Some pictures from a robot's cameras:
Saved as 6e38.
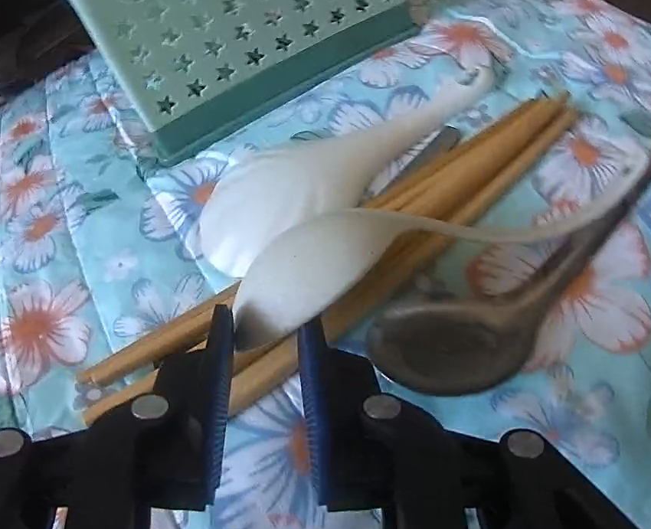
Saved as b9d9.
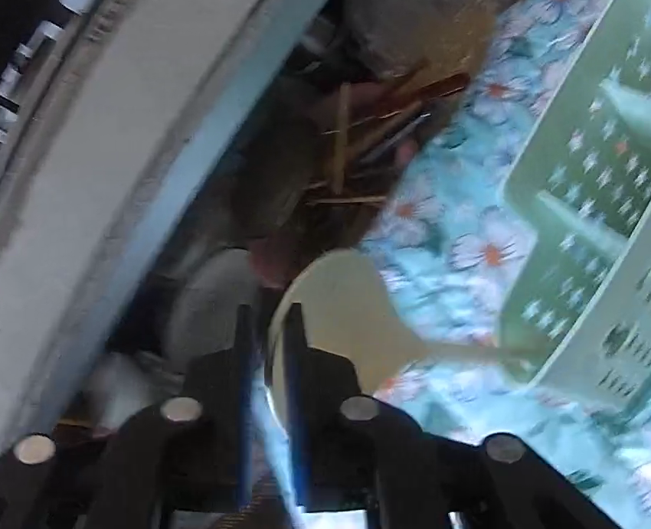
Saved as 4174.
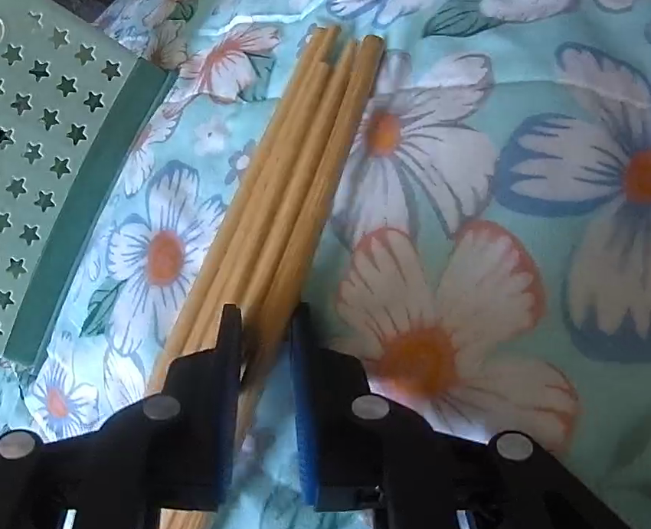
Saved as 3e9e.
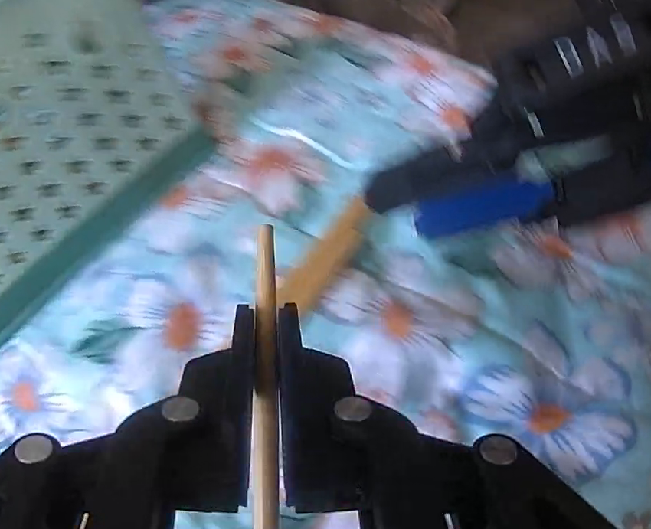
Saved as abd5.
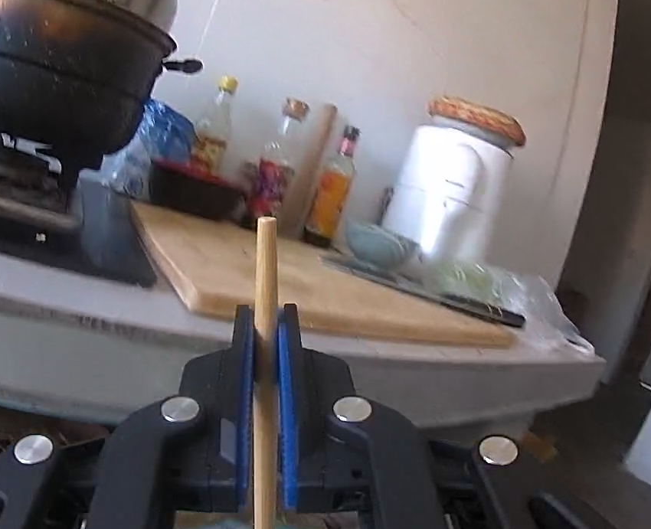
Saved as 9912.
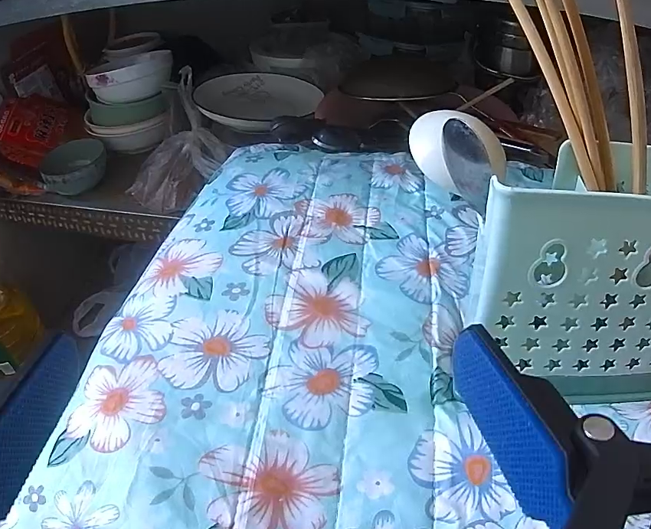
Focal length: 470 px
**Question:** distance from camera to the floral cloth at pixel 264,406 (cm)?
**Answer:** roughly 25.8 cm

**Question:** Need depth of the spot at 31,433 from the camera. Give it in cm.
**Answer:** roughly 7.7 cm

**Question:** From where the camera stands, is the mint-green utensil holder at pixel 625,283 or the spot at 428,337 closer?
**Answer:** the mint-green utensil holder at pixel 625,283

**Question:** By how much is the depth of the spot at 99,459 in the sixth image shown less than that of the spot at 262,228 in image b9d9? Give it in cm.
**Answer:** 35.4 cm

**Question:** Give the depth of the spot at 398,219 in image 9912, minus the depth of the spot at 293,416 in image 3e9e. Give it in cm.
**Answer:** 30.0 cm

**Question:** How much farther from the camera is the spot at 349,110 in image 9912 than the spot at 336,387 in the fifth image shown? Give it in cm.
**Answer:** 49.6 cm

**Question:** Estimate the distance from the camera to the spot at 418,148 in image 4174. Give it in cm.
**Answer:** roughly 11.8 cm

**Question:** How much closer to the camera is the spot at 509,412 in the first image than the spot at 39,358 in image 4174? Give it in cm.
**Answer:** 7.5 cm

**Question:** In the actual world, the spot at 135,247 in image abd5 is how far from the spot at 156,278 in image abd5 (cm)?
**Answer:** roughly 7.9 cm

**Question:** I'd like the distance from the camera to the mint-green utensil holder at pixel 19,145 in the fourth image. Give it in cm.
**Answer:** roughly 17.4 cm

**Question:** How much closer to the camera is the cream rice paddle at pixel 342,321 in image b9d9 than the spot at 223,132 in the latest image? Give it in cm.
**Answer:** 47.4 cm

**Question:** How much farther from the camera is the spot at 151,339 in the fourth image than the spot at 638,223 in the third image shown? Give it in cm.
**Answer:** 10.8 cm

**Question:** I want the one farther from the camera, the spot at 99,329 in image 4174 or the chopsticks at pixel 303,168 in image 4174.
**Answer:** the spot at 99,329 in image 4174

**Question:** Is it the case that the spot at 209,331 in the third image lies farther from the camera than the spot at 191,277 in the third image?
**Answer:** nope

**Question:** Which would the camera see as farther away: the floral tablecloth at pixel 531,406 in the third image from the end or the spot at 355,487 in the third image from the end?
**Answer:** the floral tablecloth at pixel 531,406 in the third image from the end

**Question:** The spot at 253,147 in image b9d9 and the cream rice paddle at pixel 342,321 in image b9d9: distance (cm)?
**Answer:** roughly 52.8 cm

